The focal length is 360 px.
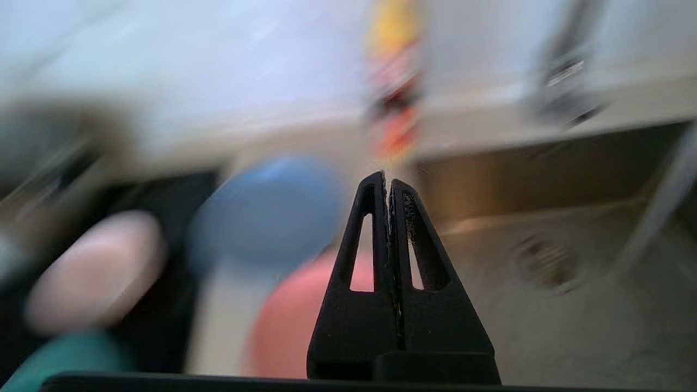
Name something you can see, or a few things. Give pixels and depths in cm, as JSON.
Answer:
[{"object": "teal bowl", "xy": [66, 354], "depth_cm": 39.1}]

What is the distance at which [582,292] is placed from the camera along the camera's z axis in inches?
23.37

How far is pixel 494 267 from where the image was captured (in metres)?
0.643

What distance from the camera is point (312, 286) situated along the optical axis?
42.0 centimetres

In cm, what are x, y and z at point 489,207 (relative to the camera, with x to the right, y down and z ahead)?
(27.1, 1.2, 68.3)

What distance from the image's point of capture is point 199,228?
0.518m

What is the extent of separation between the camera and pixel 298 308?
0.408m

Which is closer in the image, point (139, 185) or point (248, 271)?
point (248, 271)

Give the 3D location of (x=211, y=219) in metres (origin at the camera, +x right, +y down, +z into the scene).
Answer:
(-0.203, 0.026, 0.522)

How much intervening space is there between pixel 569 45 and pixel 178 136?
0.665 metres

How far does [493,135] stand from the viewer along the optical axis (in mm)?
557

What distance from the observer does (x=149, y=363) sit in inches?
15.97

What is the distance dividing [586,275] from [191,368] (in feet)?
2.068

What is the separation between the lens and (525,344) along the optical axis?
0.558 meters

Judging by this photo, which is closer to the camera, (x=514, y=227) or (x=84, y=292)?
(x=84, y=292)

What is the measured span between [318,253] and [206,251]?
0.162 m

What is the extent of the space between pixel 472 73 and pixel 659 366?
0.523 m
